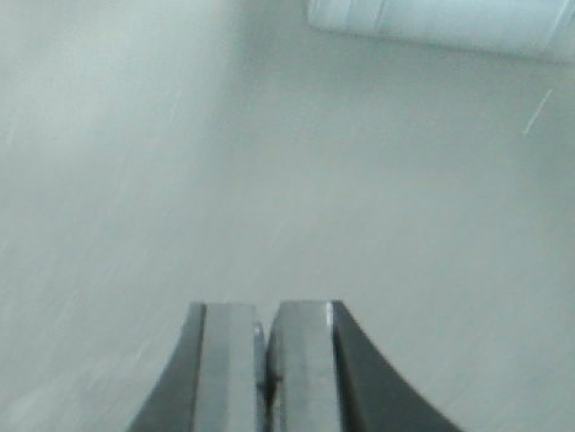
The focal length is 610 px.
Looking at this photo, is point [71, 202] farther from the camera than point [347, 159]? True or false? -> false
Work out how far point [565, 128] is from the camera's viewpoint. Report lengths in inches. A rough figure will do. Write numbers in words. -> twenty-five inches
camera to point [141, 236] distance pls
Report lengths in inches. A rough figure will do. Write numbers in words. -> sixteen inches
What's the distance from my viewpoint to point [428, 264] (inches)? A rough figure will do. Write numbers in words. -> seventeen inches
Work out how far point [252, 409] is from the camera's viewpoint. Report lengths in inches. A rough figure will do. Write numbers in words. -> three inches
Report the depth value at point [170, 218]. Report lengths in inches. A rough figure will do. Write numbers in words. -> seventeen inches
